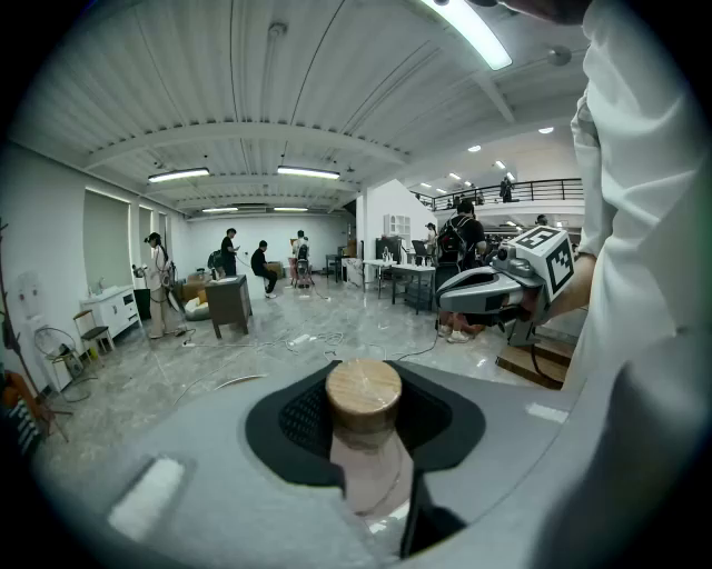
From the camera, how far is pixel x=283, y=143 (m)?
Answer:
Roughly 2.187 meters from the viewpoint.
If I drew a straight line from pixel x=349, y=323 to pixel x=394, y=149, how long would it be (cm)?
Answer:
Straight line: 315.8 centimeters.
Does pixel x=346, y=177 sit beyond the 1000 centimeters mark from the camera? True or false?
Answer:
false
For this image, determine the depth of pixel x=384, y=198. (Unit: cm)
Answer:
Roughly 514.7 centimeters from the viewpoint.
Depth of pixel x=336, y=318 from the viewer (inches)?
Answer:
Depth: 108.4 inches.
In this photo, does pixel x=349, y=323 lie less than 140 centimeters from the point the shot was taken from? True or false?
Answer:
false
